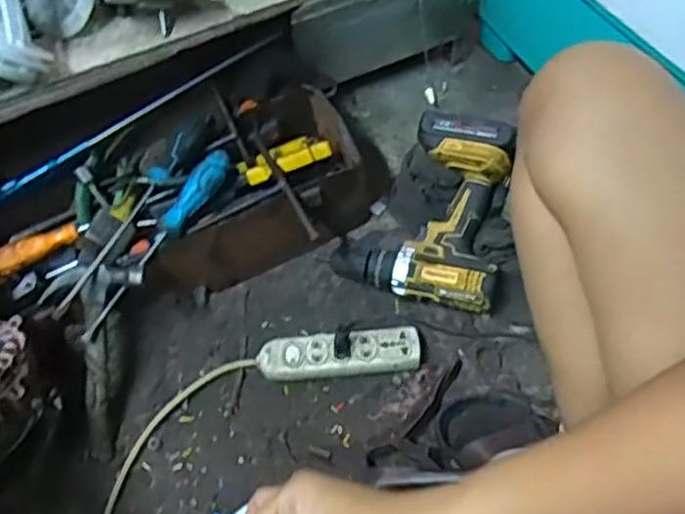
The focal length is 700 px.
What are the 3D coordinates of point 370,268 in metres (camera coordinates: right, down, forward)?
(0.033, 0.013, 0.814)

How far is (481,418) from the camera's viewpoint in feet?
2.401

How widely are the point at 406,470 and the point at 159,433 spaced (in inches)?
10.75

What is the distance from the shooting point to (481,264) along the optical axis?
79.4 centimetres

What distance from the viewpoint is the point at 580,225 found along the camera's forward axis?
0.512 metres

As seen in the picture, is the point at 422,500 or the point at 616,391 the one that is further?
the point at 616,391

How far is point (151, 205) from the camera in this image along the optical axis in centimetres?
81.5

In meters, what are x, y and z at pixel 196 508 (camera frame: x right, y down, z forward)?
(-0.150, 0.259, 0.718)

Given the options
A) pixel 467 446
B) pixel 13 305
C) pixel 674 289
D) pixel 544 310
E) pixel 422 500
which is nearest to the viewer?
pixel 422 500

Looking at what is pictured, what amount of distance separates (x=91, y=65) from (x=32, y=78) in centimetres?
7.6

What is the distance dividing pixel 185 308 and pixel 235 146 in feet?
0.685

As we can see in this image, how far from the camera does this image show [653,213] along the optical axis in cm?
48.7

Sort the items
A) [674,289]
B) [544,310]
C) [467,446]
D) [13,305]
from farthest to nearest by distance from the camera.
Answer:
1. [13,305]
2. [467,446]
3. [544,310]
4. [674,289]

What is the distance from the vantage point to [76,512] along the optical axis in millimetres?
728

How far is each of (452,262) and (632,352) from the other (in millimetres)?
319

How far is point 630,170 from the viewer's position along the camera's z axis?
0.491 metres

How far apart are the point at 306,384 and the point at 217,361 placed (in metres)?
0.107

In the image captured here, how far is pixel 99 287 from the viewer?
2.368ft

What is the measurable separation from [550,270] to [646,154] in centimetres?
11.1

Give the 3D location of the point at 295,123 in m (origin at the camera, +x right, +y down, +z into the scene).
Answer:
(-0.062, -0.175, 0.918)

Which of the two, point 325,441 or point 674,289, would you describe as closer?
point 674,289

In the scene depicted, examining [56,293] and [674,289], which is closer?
[674,289]

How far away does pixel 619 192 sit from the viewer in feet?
1.619
